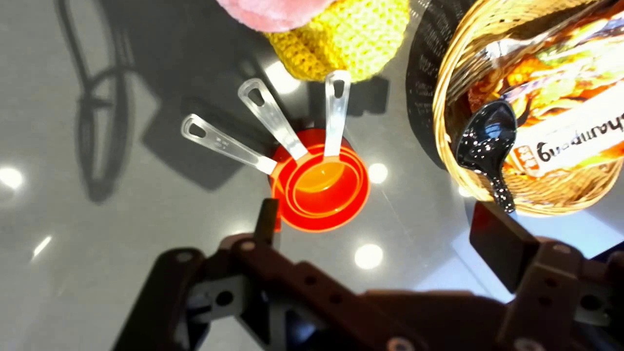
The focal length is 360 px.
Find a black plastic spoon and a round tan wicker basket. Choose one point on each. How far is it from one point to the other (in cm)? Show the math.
Black plastic spoon: pixel (488, 137), depth ≈ 30.0 cm
Round tan wicker basket: pixel (440, 112), depth ≈ 27.7 cm
Offset across the image ≈ 5.0 cm
Depth offset = 30.0 - 27.7 = 2.3 cm
Total distance = √(offset across the image² + depth offset²) = √(5.0² + 2.3²) = 5.5 cm
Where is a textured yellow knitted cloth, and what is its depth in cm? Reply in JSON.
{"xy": [351, 39], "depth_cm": 24.9}
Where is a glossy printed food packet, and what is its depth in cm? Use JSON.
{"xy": [570, 141], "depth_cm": 31.7}
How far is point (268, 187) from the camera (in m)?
0.364
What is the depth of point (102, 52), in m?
0.288
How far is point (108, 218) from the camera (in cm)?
35.2
